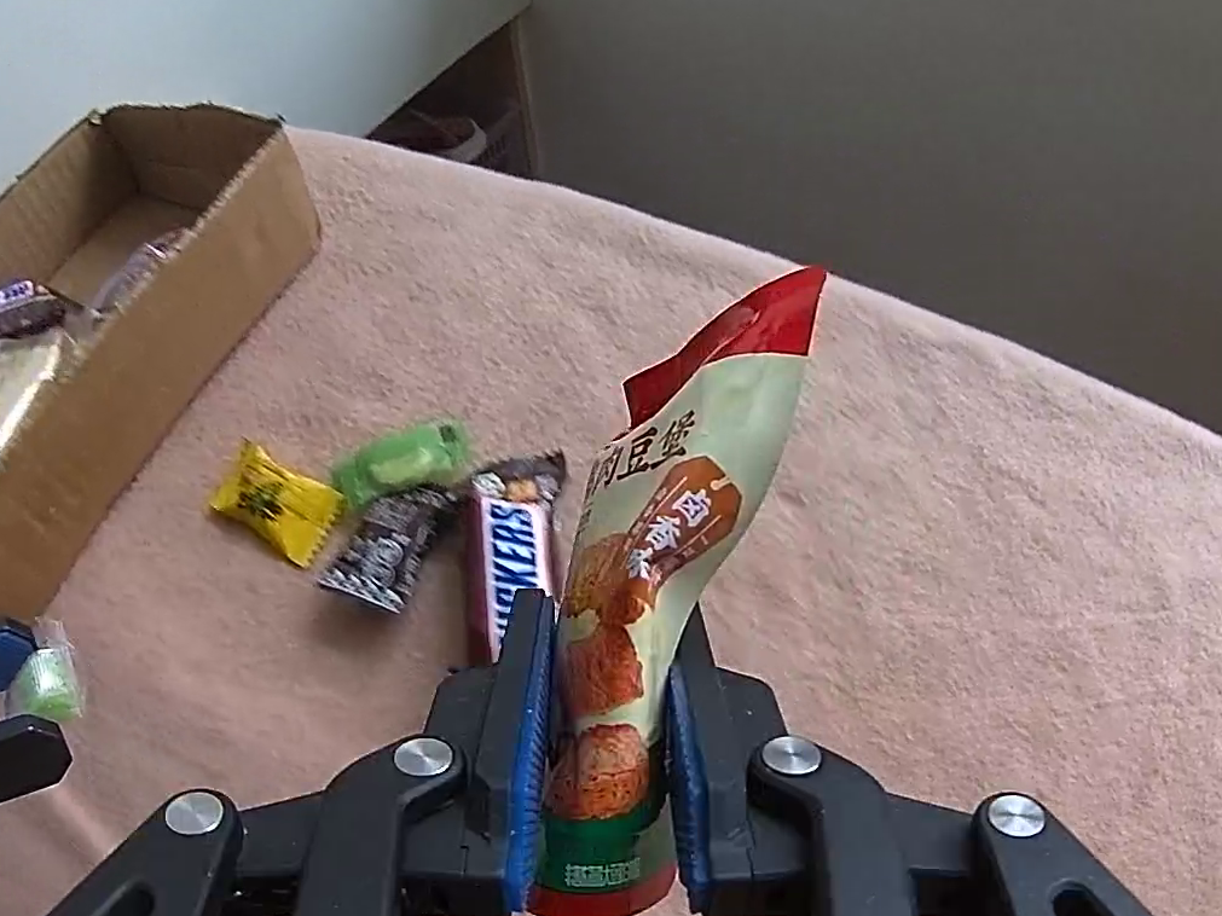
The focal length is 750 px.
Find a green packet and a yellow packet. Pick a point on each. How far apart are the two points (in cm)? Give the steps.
Green packet: pixel (426, 453), depth: about 24.1 cm
Yellow packet: pixel (285, 508), depth: about 23.1 cm
Difference in the image plane: about 5.0 cm
Depth difference = 24.1 - 23.1 = 1.0 cm
Total distance = sqrt(difference in the image plane^2 + depth difference^2) = sqrt(5.0^2 + 1.0^2) = 5.1 cm
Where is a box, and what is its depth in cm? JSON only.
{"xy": [131, 175], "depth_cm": 34.3}
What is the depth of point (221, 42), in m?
0.415
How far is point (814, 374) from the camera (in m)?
0.255
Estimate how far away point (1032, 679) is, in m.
0.188
